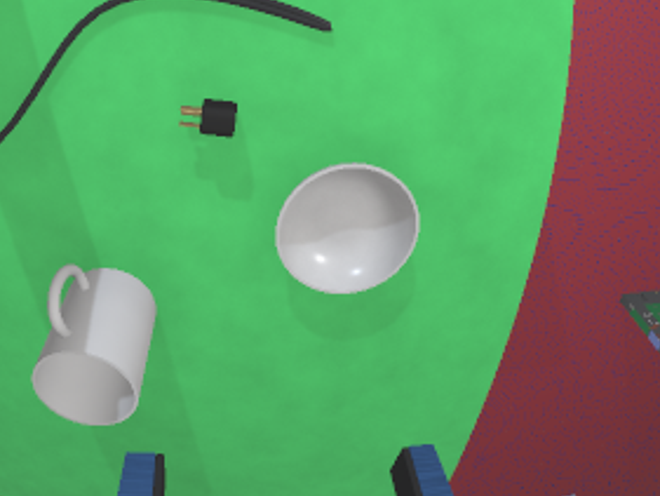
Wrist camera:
(1) Where along the depth axis is the plug at pixel 212,116, counting from the camera? Roughly is fine.
Solution: About 34 cm.
(2) Where along the depth axis is point 97,377, counting from the camera? Roughly is fine.
Solution: About 42 cm.
(3) Where along the depth axis is the bowl at pixel 346,229, counting from the camera? Roughly is fine.
Solution: About 44 cm.
(4) Where along the depth axis is the mug at pixel 104,332, counting from the camera? Roughly is fine.
Solution: About 36 cm.
